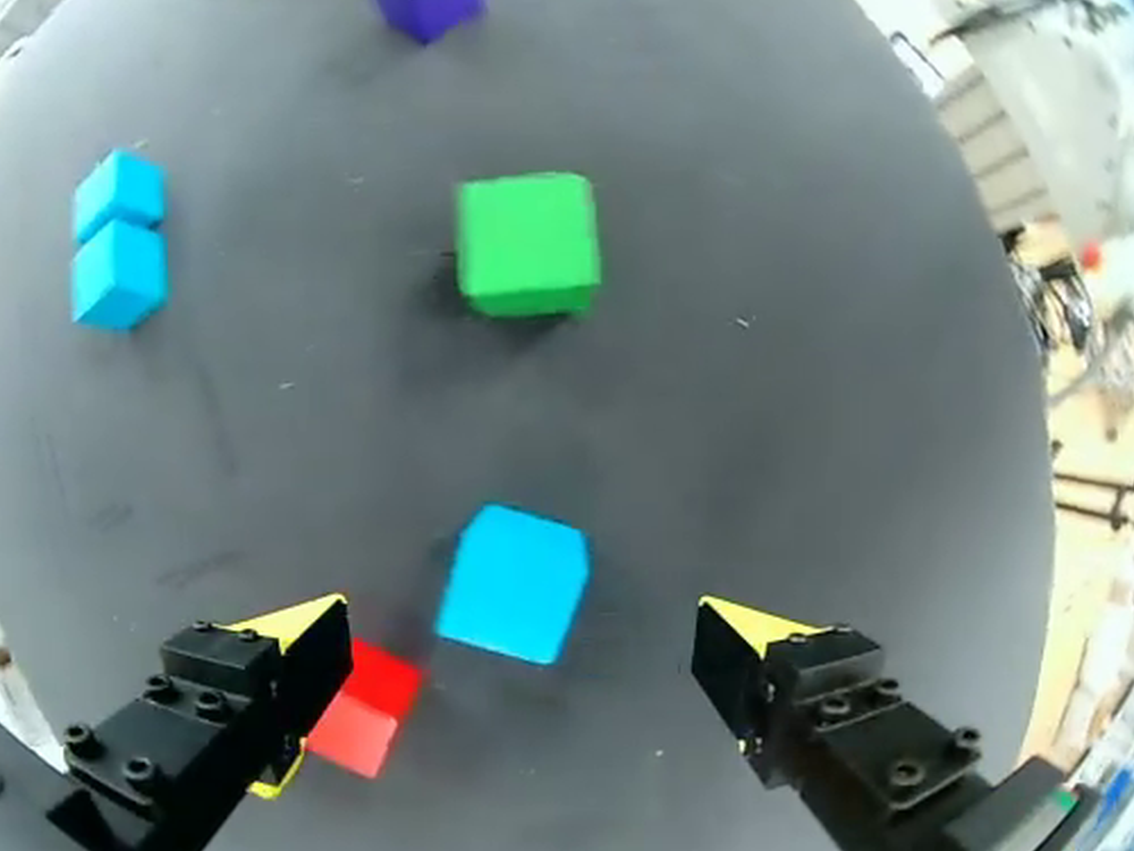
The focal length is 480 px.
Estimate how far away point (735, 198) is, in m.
0.126
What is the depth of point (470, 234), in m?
0.103
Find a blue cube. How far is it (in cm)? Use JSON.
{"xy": [522, 566], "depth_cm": 10.7}
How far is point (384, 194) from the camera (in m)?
0.135
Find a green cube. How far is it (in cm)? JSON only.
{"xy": [527, 228], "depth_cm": 10.2}
